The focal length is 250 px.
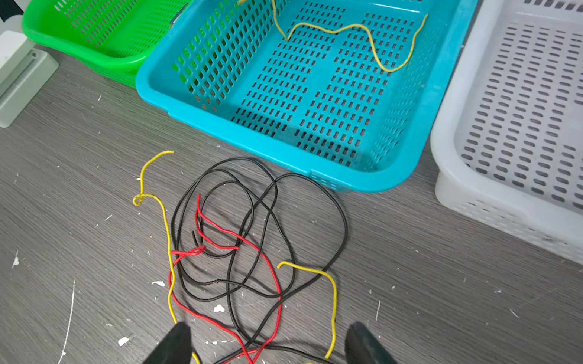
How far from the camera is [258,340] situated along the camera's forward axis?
0.229 m

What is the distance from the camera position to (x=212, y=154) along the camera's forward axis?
31.5 cm

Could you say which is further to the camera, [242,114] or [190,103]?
[242,114]

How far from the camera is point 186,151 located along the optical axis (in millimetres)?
321

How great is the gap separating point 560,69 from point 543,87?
0.095 ft

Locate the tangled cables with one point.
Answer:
(258, 252)

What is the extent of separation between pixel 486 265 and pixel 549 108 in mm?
177

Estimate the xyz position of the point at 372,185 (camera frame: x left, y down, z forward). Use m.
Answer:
(-0.052, 0.002, 0.168)

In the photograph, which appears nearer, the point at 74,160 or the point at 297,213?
the point at 297,213

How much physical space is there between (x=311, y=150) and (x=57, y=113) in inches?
16.25

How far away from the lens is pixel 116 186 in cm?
31.2

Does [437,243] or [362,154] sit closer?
[437,243]

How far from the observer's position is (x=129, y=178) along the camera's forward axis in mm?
315

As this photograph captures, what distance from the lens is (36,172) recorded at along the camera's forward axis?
33.6 centimetres

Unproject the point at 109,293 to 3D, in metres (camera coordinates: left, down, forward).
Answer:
(0.203, 0.116, 0.258)

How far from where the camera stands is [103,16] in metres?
0.398

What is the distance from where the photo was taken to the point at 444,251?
0.805 ft

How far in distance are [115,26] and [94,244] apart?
1.155 feet
